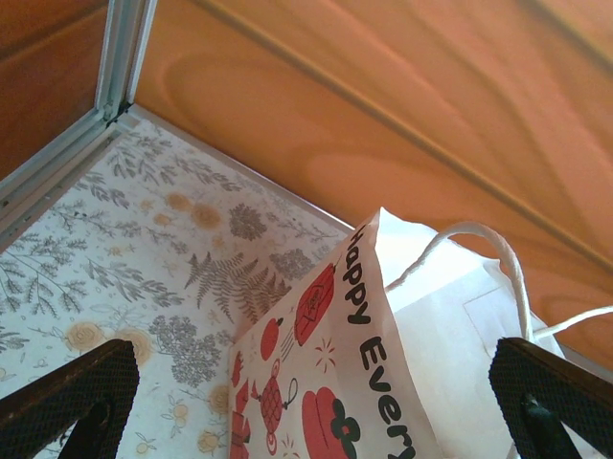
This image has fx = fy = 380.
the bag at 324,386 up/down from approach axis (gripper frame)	down by 105 mm
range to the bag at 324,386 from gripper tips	133 mm
